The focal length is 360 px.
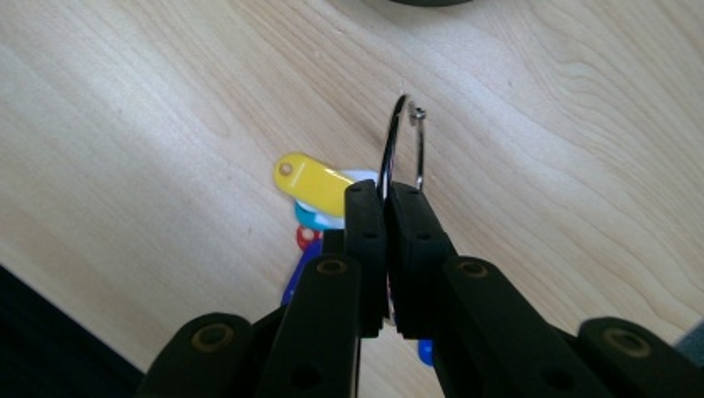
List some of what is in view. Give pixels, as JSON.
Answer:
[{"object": "wire key ring", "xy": [404, 145]}]

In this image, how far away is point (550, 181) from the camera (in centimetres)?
19.8

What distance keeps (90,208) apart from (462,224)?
0.20 m

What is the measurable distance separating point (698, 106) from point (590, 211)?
0.255 feet

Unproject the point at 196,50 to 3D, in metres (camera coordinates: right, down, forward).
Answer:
(-0.076, -0.073, 0.177)

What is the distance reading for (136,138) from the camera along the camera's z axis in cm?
18.3

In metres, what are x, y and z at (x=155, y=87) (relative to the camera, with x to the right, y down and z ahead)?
(-0.098, -0.056, 0.179)

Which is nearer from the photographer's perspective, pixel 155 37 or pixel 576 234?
pixel 155 37

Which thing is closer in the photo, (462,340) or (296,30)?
(462,340)

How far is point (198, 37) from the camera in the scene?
17.6 centimetres

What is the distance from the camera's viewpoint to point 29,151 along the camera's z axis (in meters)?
0.18

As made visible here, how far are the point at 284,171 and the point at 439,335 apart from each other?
0.437ft

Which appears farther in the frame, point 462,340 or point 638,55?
point 638,55

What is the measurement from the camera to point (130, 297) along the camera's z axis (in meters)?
0.20

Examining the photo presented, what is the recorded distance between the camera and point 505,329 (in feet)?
0.18

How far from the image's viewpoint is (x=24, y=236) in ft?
0.62

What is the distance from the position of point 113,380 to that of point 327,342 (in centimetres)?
22.2

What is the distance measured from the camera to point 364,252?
0.259 feet
